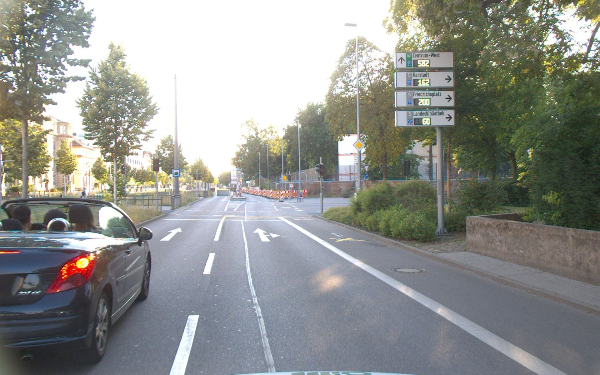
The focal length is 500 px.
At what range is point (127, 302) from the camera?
17.9ft

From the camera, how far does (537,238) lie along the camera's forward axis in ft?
30.3

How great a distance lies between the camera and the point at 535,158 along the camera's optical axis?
36.2ft

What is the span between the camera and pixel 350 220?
72.4 ft

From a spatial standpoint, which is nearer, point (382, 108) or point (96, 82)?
point (96, 82)

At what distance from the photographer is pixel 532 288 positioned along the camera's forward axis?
25.8ft

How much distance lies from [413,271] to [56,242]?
6.88 meters

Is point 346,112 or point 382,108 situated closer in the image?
point 346,112

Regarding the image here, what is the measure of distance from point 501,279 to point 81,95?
19.4m

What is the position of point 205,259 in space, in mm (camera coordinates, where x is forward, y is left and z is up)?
(10887, 2138, -1552)

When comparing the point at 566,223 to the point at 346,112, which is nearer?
the point at 566,223

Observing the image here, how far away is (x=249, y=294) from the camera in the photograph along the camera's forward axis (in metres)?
7.35

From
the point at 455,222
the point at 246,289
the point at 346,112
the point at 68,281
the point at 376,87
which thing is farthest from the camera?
the point at 376,87

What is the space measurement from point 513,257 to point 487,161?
23.4m

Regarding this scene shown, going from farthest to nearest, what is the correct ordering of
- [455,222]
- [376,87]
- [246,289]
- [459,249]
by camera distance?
[376,87]
[455,222]
[459,249]
[246,289]

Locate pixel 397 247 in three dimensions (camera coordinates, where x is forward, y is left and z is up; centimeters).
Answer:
(1405, -256, -168)

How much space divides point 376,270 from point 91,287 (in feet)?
21.8

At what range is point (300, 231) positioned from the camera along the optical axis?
18.6 m

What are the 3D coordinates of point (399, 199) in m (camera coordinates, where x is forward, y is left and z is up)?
(21.06, -3.94, -0.60)

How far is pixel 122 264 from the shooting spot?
17.0 feet

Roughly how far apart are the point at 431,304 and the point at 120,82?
18.2 m

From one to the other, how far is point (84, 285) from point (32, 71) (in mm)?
9612

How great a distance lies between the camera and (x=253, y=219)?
2613 cm
